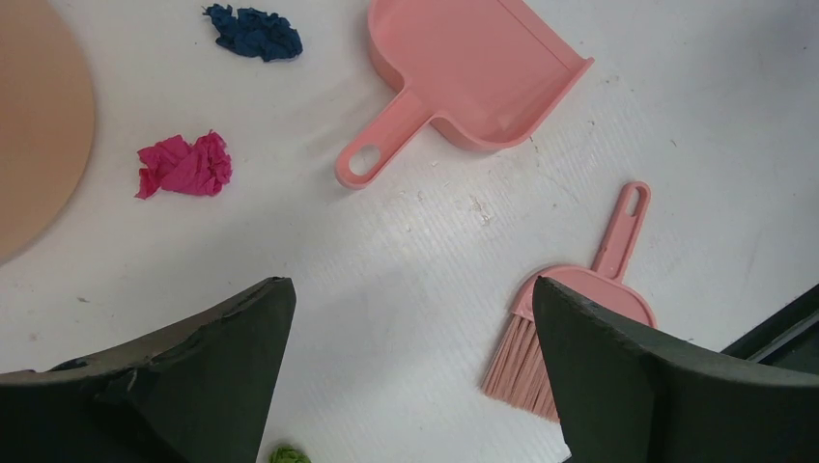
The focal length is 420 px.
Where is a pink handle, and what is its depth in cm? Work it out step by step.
Pixel: (402, 120)
Edge pixels: (367, 128), (394, 155)
Span in the image = sqrt((394 - 367)**2 + (155 - 128)**2) = 38 px
True span ~ 2.4 cm
Depth = focal length * true span / span in the image = 420 * 2.4 / 38 = 26.5 cm
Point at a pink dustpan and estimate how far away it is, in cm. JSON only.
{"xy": [482, 68], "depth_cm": 31.1}
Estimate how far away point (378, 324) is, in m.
0.293
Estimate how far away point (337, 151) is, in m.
0.292
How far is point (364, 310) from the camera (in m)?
0.292
